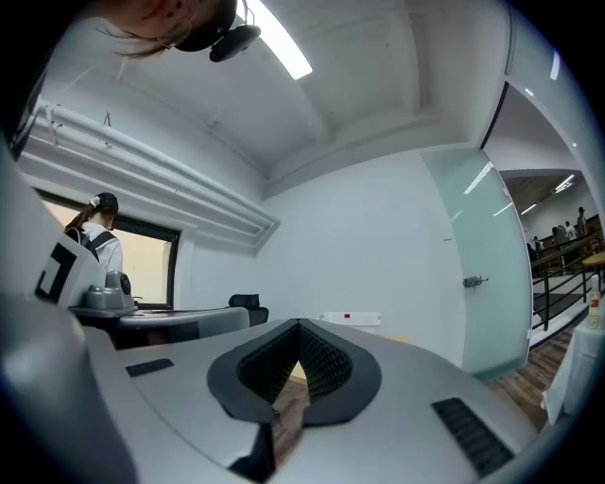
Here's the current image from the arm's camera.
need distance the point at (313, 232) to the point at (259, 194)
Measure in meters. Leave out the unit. 1.15
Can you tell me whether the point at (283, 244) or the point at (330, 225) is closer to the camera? point at (330, 225)
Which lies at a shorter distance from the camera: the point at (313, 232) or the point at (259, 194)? point at (313, 232)
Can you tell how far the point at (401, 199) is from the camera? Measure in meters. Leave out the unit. 1.26
